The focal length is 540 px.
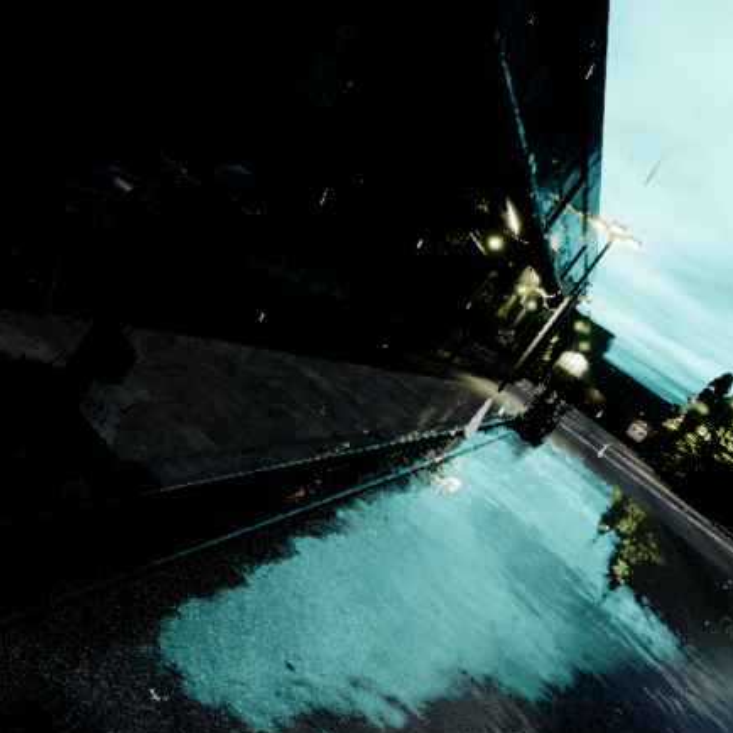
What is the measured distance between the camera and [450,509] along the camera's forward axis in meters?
8.31

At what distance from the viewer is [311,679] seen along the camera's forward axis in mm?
3673

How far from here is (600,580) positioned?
10112 mm

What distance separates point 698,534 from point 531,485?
23.4m

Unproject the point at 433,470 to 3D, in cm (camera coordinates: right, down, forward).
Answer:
(116, 179, 953)

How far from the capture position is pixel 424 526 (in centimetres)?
712

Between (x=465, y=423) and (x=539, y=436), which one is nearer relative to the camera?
(x=465, y=423)

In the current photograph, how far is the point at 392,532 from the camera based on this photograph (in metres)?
6.34

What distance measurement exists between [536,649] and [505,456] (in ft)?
30.0

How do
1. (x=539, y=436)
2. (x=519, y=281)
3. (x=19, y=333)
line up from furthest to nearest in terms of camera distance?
(x=519, y=281) → (x=539, y=436) → (x=19, y=333)

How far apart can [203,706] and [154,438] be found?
2.01m

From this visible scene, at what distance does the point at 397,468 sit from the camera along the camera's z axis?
8176mm

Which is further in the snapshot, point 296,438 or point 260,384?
point 260,384

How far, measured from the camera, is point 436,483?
8.98 m

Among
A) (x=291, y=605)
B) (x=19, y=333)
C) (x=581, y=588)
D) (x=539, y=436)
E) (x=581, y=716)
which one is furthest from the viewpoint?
(x=539, y=436)

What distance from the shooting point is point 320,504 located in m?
5.68

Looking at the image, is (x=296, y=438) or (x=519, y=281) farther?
(x=519, y=281)

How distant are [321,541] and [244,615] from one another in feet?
4.91

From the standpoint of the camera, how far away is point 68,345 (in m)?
4.78

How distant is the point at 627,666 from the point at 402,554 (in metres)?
3.72

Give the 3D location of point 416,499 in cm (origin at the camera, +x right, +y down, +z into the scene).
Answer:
(70, 185, 778)

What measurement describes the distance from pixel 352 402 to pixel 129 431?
4.99m

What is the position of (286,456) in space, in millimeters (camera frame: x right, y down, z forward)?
(-810, 910, 5561)
